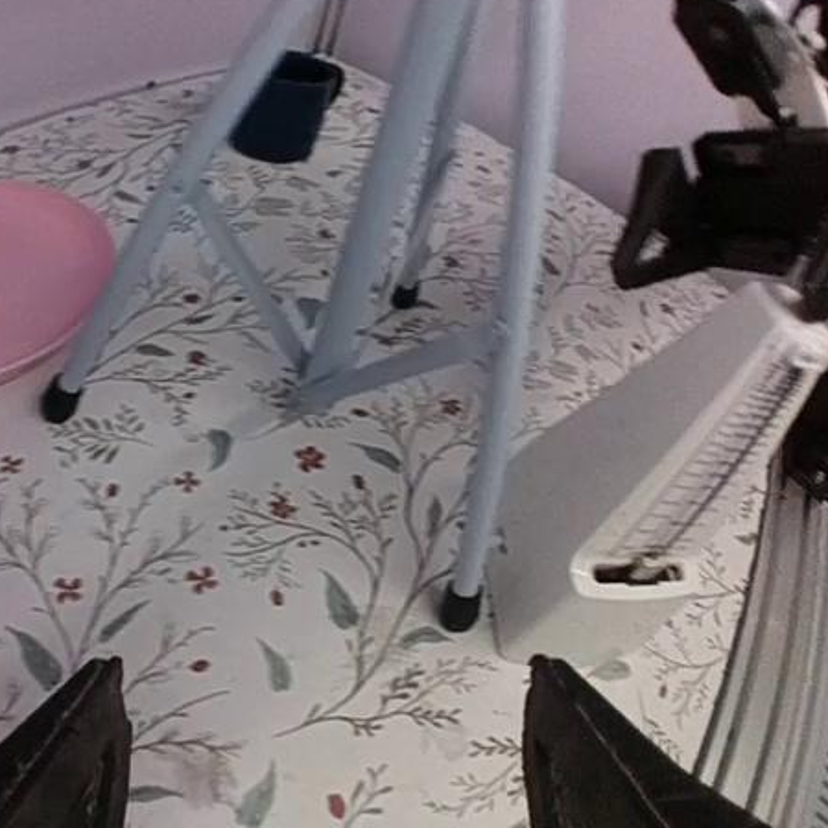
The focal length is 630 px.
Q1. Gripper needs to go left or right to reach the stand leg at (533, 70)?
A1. To line up with the stand leg at (533, 70), the gripper must shift right.

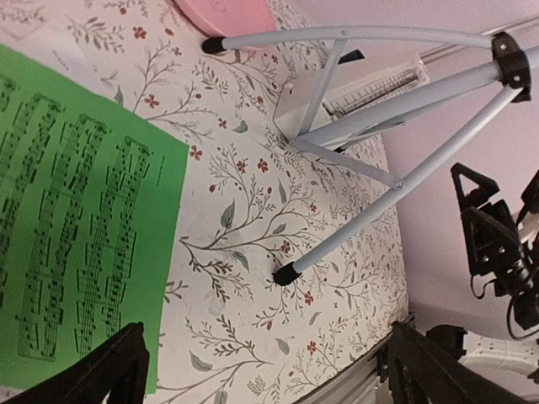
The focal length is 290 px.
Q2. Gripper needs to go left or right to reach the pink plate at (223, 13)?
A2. To line up with the pink plate at (223, 13), the gripper must shift left.

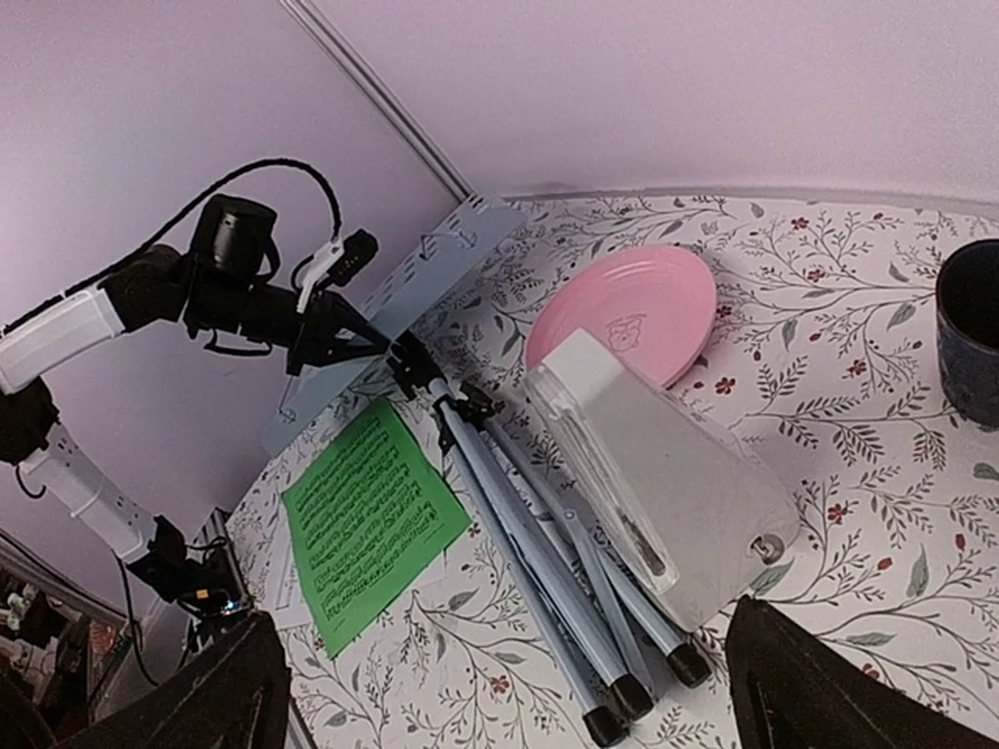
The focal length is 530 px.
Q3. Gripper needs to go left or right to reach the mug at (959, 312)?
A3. To line up with the mug at (959, 312), the gripper must shift right.

